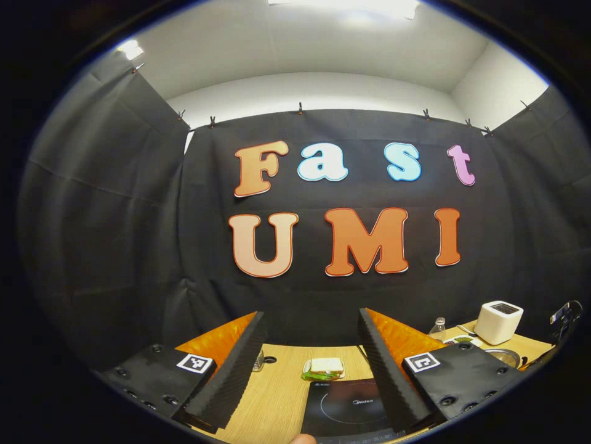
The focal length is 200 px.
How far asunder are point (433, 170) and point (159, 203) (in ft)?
4.353

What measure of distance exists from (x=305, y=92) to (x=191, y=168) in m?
1.141

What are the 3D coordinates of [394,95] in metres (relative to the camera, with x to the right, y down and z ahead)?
(0.851, -1.283, 1.242)

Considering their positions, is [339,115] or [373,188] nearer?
[373,188]

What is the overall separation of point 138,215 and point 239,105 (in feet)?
4.292

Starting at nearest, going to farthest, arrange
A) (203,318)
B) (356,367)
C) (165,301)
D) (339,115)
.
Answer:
1. (356,367)
2. (165,301)
3. (203,318)
4. (339,115)

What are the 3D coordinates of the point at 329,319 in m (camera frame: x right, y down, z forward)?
(0.132, 0.452, 0.710)

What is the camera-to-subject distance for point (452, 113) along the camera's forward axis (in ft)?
3.845

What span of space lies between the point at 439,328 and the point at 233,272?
0.820 metres

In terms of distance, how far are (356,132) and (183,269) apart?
1167mm

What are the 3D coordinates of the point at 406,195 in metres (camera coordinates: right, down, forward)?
(0.494, -0.139, 0.778)

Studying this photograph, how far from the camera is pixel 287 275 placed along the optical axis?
776mm

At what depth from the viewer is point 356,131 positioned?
0.905 meters

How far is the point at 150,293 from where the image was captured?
1.883 ft

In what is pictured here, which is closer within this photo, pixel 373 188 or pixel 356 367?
pixel 356 367

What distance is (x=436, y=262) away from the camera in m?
0.694

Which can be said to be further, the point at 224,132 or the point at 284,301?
the point at 224,132

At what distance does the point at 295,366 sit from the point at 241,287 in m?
0.441

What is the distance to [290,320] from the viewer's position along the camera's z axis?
730 millimetres

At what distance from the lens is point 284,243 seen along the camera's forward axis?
80.8 centimetres

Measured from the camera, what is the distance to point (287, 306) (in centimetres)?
74.7

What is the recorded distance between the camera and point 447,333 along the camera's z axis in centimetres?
51.0

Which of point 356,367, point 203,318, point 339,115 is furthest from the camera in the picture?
point 339,115
